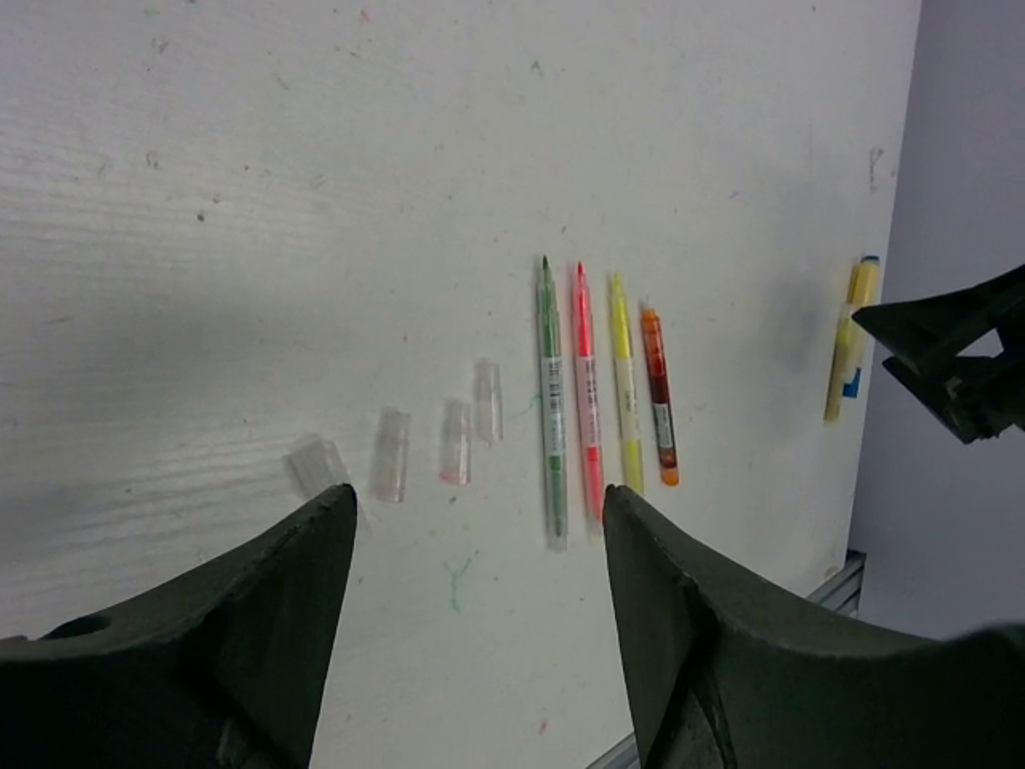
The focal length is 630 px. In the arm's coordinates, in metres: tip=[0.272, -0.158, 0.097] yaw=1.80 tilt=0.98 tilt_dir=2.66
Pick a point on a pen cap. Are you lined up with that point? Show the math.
Pen cap: at (486, 377)
Where the gripper would land if lowered straight down: (307, 429)
Gap right in the image ≈ 0.082 m
Gap up in the image ≈ 0.010 m
Image right, in the arm's axes = (cos(yaw), sin(yaw)) = (cos(1.80), sin(1.80)) = (-0.227, 0.974)
Image up, in the arm's axes = (-sin(yaw), cos(yaw)) = (-0.974, -0.227)
Move = gap right * image right + gap up * image up = 0.082 * (-0.227, 0.974) + 0.010 * (-0.974, -0.227) = (-0.028, 0.078) m
Target = tip + move = (0.272, -0.158) + (-0.028, 0.078) = (0.244, -0.080) m
Length of the move = sqrt((-0.028)^2 + 0.078^2) = 0.083 m
Lined up (within 0.02 m)? 0.083 >= 0.02, so no
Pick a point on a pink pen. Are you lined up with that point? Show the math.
Pink pen: at (582, 295)
Where the gripper would land if lowered straight down: (307, 429)
Gap right in the image ≈ 0.139 m
Gap up in the image ≈ 0.045 m
Image right, in the arm's axes = (cos(yaw), sin(yaw)) = (cos(1.80), sin(1.80)) = (-0.227, 0.974)
Image up, in the arm's axes = (-sin(yaw), cos(yaw)) = (-0.974, -0.227)
Move = gap right * image right + gap up * image up = 0.139 * (-0.227, 0.974) + 0.045 * (-0.974, -0.227) = (-0.075, 0.125) m
Target = tip + move = (0.272, -0.158) + (-0.075, 0.125) = (0.197, -0.033) m
Length of the move = sqrt((-0.075)^2 + 0.125^2) = 0.146 m
Lined up (within 0.02 m)? 0.146 >= 0.02, so no
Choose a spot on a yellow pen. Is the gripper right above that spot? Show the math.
Yellow pen: at (620, 319)
Where the gripper would land if lowered straight down: (307, 429)
Gap right in the image ≈ 0.173 m
Gap up in the image ≈ 0.032 m
Image right, in the arm's axes = (cos(yaw), sin(yaw)) = (cos(1.80), sin(1.80)) = (-0.227, 0.974)
Image up, in the arm's axes = (-sin(yaw), cos(yaw)) = (-0.974, -0.227)
Move = gap right * image right + gap up * image up = 0.173 * (-0.227, 0.974) + 0.032 * (-0.974, -0.227) = (-0.070, 0.161) m
Target = tip + move = (0.272, -0.158) + (-0.070, 0.161) = (0.202, 0.003) m
Length of the move = sqrt((-0.070)^2 + 0.161^2) = 0.176 m
Lined up (within 0.02 m)? 0.176 >= 0.02, so no
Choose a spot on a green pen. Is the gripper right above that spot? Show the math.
Green pen: at (550, 351)
Where the gripper would land if lowered straight down: (307, 429)
Gap right in the image ≈ 0.117 m
Gap up in the image ≈ 0.019 m
Image right, in the arm's axes = (cos(yaw), sin(yaw)) = (cos(1.80), sin(1.80)) = (-0.227, 0.974)
Image up, in the arm's axes = (-sin(yaw), cos(yaw)) = (-0.974, -0.227)
Move = gap right * image right + gap up * image up = 0.117 * (-0.227, 0.974) + 0.019 * (-0.974, -0.227) = (-0.045, 0.110) m
Target = tip + move = (0.272, -0.158) + (-0.045, 0.110) = (0.227, -0.048) m
Length of the move = sqrt((-0.045)^2 + 0.110^2) = 0.119 m
Lined up (within 0.02 m)? 0.119 >= 0.02, so no
